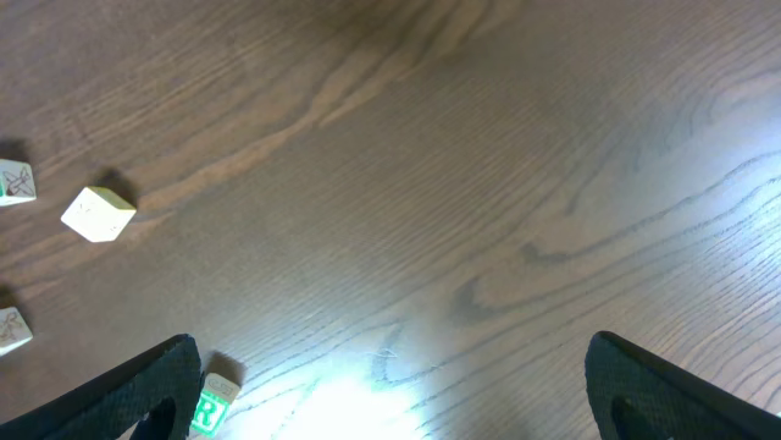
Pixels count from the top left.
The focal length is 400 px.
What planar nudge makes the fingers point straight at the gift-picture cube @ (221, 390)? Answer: 13.2 cm to the left and 18.1 cm down should do it.
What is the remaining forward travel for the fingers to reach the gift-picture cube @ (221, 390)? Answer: 15.3 cm ahead.
